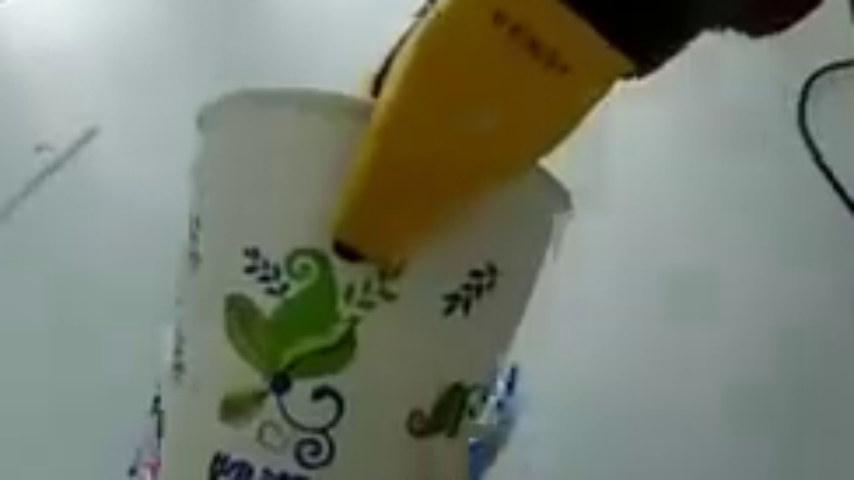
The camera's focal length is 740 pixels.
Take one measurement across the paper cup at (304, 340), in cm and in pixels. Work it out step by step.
Actual size ≈ 5.5 cm
Edges: (180, 292), (477, 408)
Apparent size = √((477 − 180)² + (408 − 292)²) = 319 px
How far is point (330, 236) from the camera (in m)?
0.113
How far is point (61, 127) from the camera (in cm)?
61.1
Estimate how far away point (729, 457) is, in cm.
25.2
